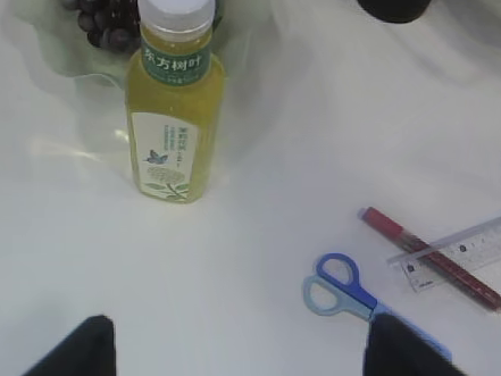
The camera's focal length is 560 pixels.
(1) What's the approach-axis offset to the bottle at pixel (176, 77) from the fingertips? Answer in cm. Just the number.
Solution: 23.1
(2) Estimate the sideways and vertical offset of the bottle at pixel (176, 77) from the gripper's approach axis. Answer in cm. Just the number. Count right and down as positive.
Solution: -3.6, -2.5
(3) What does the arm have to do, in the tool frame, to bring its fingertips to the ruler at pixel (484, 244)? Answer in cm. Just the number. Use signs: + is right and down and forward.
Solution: 20.8, 12.8, 33.0
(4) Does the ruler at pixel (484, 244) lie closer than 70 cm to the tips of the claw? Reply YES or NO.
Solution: YES
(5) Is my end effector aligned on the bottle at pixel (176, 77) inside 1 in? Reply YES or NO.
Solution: NO
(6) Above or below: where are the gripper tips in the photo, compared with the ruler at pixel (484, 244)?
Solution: below
